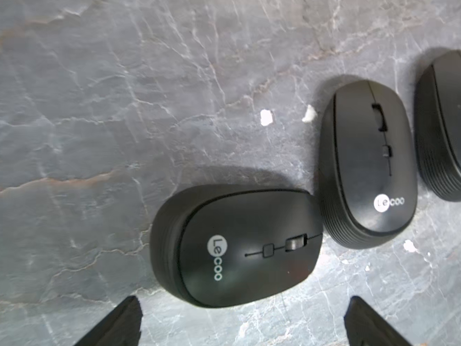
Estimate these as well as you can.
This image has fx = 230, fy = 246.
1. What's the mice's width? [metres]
0.06
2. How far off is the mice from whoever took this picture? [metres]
0.13
